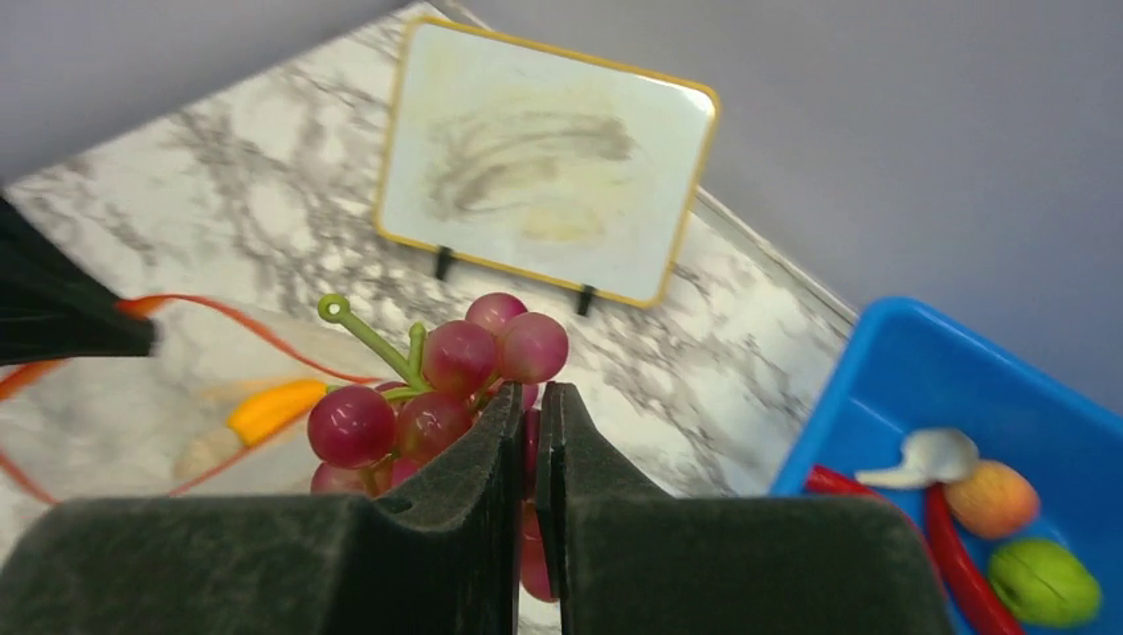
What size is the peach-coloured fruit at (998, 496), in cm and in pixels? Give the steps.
Real size ≈ 6.2 cm
Edge pixels: (960, 523), (1024, 479)
Size in pixels = √((1024 - 960)² + (523 - 479)²) = 78 px
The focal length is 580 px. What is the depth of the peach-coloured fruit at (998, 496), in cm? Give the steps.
Depth = focal length × real size / size in pixels = 580 × 6.2 / 78 = 46.1 cm
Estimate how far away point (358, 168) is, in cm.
64.5
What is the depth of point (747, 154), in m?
0.60
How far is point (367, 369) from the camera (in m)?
0.53
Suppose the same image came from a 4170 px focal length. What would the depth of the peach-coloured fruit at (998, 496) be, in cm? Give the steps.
Depth = focal length × real size / size in pixels = 4170 × 6.2 / 78 = 331.5 cm
